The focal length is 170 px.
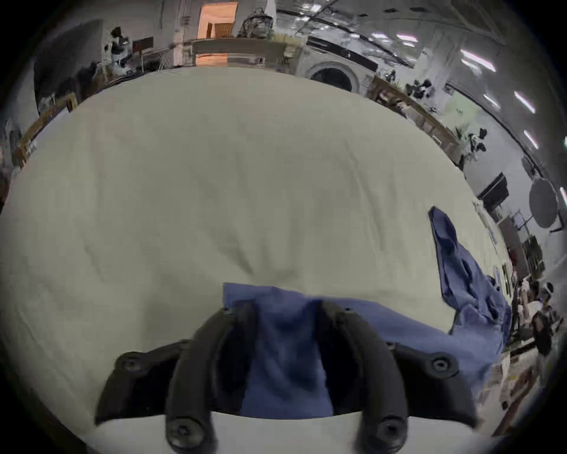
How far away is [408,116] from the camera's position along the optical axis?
2.740 meters
